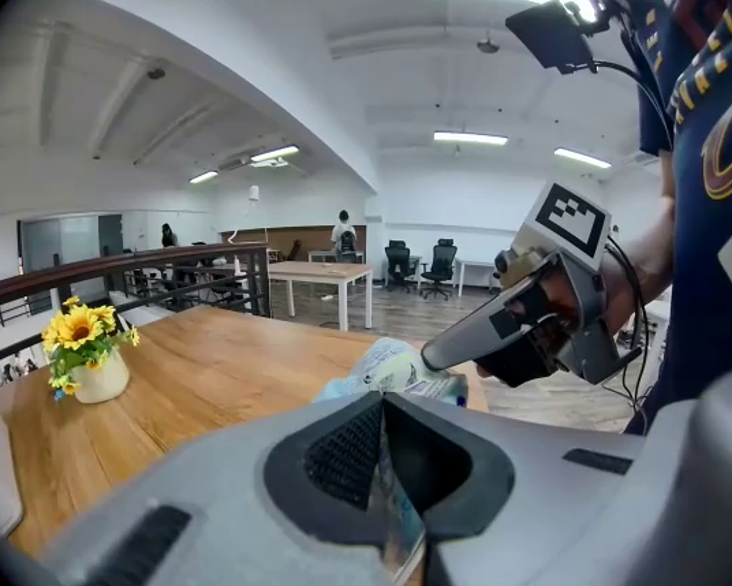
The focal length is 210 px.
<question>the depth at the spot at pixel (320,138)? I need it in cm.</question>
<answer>Its depth is about 190.1 cm.</answer>
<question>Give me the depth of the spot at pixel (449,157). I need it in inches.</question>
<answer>149.2 in or so.</answer>
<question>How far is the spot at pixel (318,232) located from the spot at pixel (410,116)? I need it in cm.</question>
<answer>About 337.2 cm, straight-line.</answer>
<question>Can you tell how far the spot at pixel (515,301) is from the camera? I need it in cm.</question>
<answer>It's 12.5 cm away.</answer>
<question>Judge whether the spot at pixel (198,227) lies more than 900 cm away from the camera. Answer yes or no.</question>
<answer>no</answer>
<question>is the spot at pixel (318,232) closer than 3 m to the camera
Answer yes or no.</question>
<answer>no</answer>
